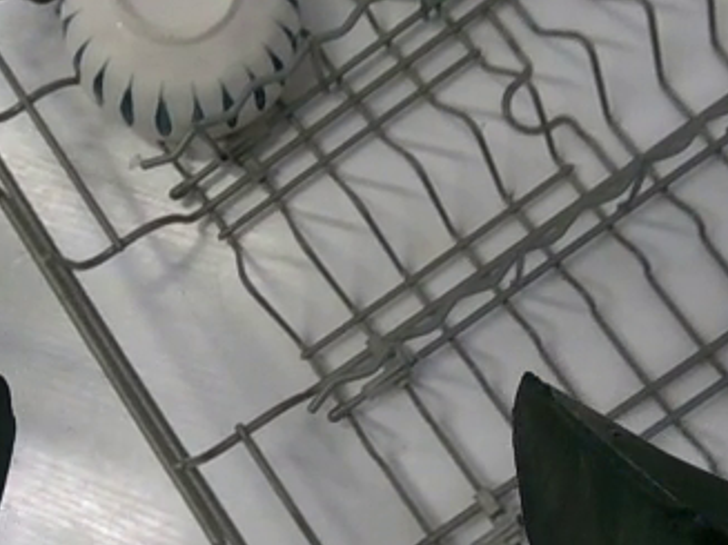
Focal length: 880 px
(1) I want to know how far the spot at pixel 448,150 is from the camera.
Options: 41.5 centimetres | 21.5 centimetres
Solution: 41.5 centimetres
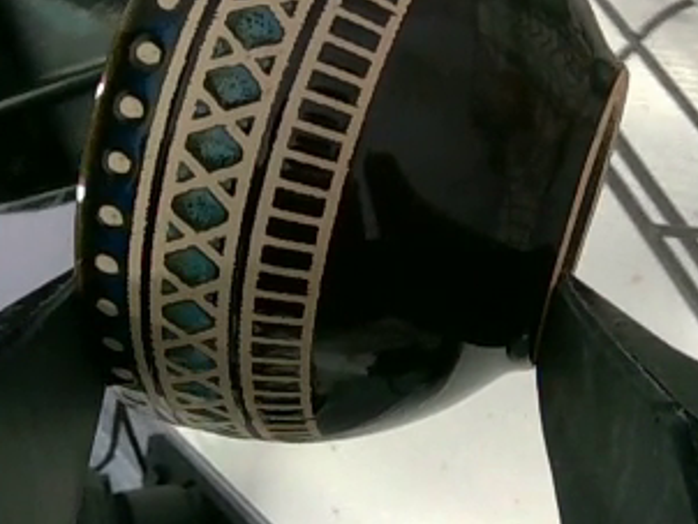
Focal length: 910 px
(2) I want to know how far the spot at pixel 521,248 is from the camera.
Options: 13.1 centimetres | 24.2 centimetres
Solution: 13.1 centimetres
